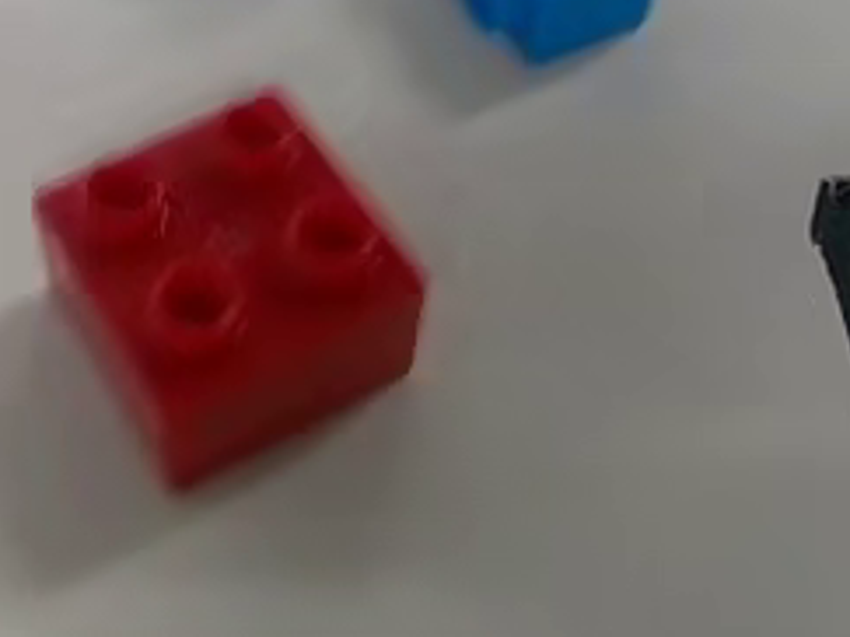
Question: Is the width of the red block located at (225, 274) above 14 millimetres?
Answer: Yes.

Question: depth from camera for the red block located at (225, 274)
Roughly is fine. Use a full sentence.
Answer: The camera is separated from the red block located at (225, 274) by 14 centimetres.

